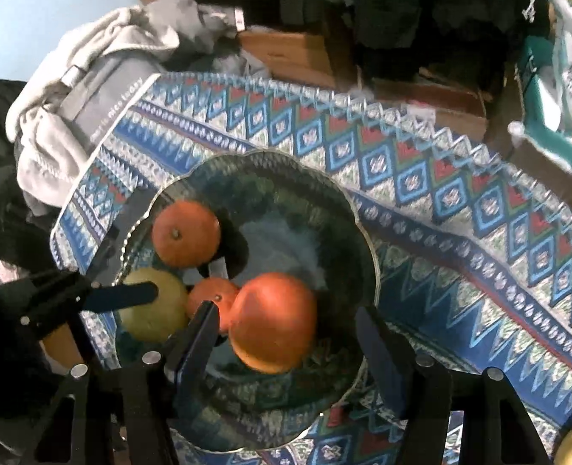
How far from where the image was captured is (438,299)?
147mm

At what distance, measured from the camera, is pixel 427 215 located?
183 millimetres

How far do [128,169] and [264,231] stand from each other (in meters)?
0.266

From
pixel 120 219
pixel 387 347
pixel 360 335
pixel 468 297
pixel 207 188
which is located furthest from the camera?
pixel 120 219

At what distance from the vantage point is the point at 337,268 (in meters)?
0.200

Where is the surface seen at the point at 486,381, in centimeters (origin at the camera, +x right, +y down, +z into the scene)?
(6.6, 4.8, 5.6)

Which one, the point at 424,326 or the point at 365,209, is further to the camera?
the point at 365,209

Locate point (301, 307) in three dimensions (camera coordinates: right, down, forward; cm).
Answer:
(0.9, 4.4, 15.0)

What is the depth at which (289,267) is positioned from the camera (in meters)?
0.218

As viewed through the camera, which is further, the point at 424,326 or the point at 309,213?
the point at 309,213

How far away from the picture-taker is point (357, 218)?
0.159 m

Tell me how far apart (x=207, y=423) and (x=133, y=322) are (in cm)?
11.3

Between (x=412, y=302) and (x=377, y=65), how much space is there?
0.621m

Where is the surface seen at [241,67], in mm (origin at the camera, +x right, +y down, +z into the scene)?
(-137, -518, 696)

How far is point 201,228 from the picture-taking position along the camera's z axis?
0.711 feet

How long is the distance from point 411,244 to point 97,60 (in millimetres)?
571

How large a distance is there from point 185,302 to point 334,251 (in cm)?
12.9

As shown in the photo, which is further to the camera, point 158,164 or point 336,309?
point 158,164

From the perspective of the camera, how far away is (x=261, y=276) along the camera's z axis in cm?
16.0

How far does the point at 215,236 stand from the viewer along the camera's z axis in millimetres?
229

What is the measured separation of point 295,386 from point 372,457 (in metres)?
0.084

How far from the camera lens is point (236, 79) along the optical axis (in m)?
0.298

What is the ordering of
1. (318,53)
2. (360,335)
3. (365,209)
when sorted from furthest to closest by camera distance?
(318,53) → (365,209) → (360,335)
